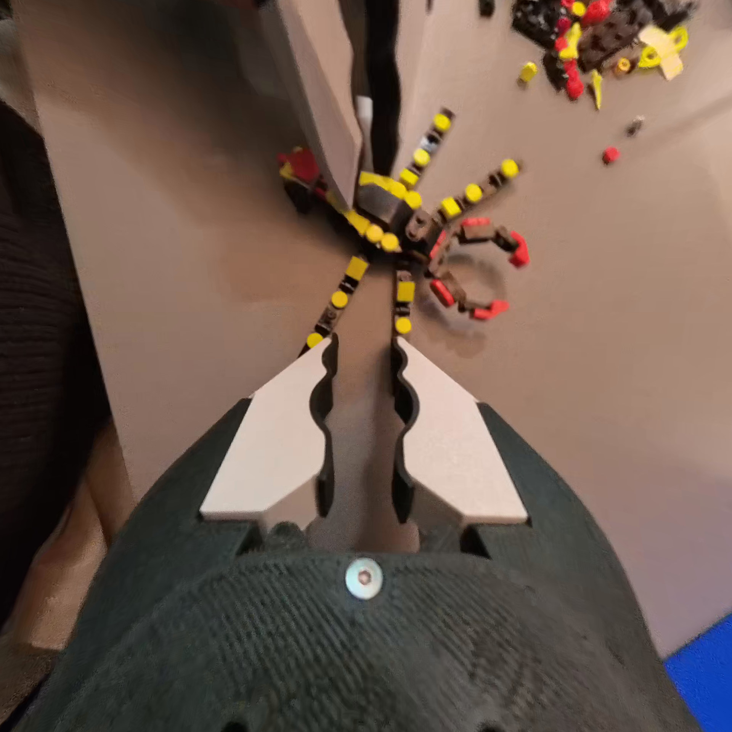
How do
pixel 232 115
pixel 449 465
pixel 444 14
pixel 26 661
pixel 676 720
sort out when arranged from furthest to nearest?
pixel 26 661, pixel 444 14, pixel 232 115, pixel 449 465, pixel 676 720

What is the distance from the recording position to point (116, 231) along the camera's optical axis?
0.146 m

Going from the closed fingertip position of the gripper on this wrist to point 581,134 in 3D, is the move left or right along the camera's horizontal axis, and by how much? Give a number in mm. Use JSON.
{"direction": "right", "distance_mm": 130}

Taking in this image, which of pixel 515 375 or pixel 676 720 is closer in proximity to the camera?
pixel 676 720

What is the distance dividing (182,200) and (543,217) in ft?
0.640

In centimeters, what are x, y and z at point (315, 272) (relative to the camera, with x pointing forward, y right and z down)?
(15.8, -2.6, -4.8)

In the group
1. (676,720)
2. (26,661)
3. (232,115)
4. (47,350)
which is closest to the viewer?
(676,720)

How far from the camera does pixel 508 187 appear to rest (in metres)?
0.176

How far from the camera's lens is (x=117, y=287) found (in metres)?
0.144

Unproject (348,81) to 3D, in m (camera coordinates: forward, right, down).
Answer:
(0.109, -0.006, -0.101)

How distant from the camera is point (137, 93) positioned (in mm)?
151

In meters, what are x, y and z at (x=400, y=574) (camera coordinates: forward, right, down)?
(0.050, 0.006, 0.034)

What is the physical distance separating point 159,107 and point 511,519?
225 millimetres

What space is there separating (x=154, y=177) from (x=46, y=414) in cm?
11.8

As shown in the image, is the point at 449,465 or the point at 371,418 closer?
the point at 449,465

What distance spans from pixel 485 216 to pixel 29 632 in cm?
31.9

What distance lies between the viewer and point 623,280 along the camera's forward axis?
18.3 cm

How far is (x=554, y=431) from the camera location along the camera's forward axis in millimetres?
170

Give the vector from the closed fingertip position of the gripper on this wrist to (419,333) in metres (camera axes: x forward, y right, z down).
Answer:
(0.011, 0.029, -0.003)

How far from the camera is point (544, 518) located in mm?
63

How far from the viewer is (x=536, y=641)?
0.043 meters

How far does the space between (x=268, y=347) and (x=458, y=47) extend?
203 mm

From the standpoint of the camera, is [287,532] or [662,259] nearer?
[287,532]

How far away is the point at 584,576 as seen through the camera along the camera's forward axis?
54 millimetres

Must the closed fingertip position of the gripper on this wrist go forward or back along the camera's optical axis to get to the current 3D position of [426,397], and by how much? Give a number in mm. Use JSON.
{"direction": "back", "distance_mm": 58}

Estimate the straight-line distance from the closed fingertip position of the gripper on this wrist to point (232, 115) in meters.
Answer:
0.132

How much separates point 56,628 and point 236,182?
9.46 inches
